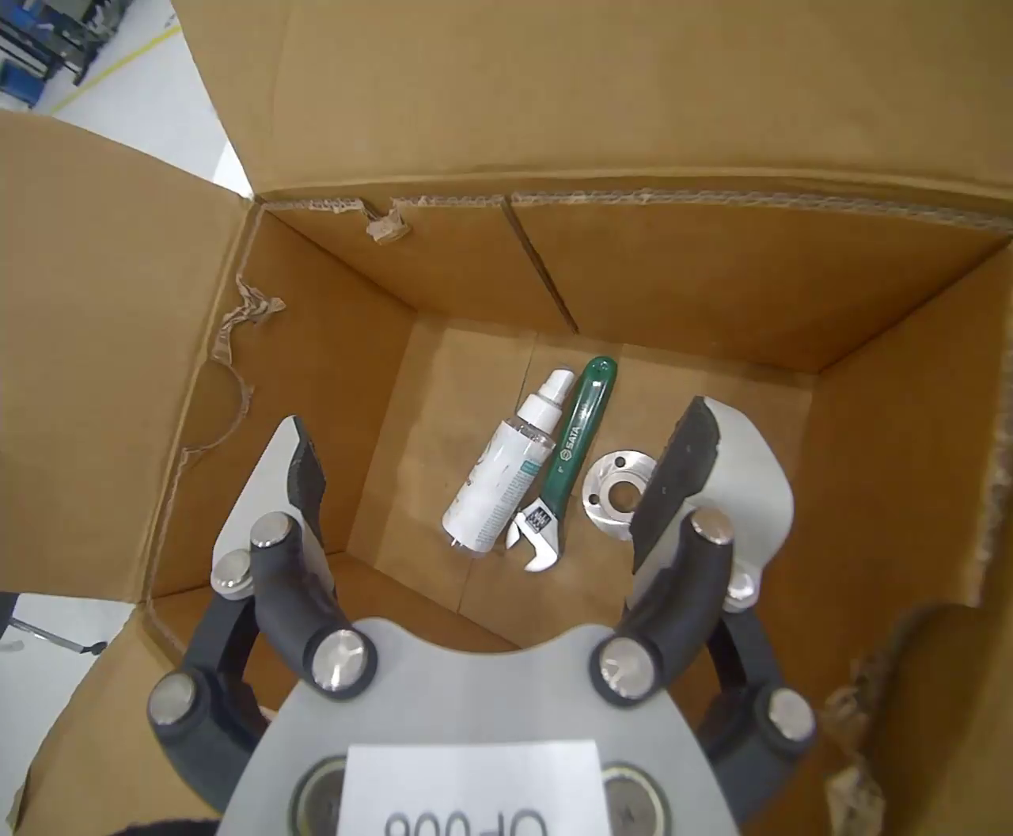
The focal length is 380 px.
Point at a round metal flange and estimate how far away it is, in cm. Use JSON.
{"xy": [624, 465], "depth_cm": 24.1}
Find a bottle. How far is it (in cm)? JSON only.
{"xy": [518, 448], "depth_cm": 24.6}
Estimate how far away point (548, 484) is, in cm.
25.9
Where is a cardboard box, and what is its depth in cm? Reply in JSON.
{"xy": [761, 207], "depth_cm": 11.0}
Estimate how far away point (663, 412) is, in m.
0.244
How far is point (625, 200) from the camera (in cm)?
12.8
